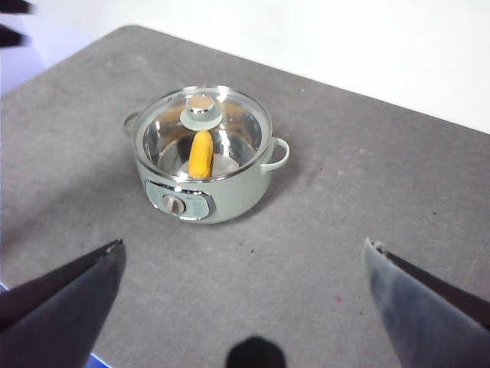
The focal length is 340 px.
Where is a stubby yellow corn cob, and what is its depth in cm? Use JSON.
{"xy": [200, 153], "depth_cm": 61.6}
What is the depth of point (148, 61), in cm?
95.4
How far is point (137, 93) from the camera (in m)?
0.86
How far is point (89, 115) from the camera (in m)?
0.81
